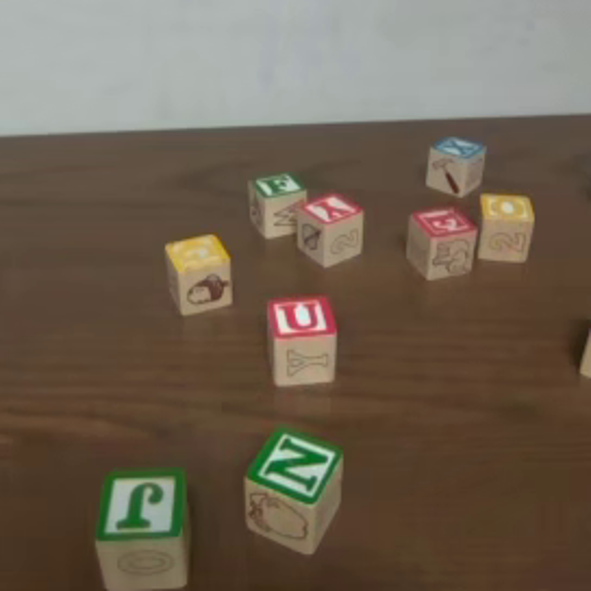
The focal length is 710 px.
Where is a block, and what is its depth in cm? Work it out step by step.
Location: (292, 489)
Opposite edges: (272, 538), (314, 438)
Size in the image = √((314 − 272)² + (538 − 438)²) = 108 px
Actual size ≈ 4.0 cm
Depth = focal length × actual size ÷ size in the image = 710 × 4.0 ÷ 108 = 26.3 cm
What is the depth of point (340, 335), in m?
0.375
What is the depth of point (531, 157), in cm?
55.2
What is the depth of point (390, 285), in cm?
41.2
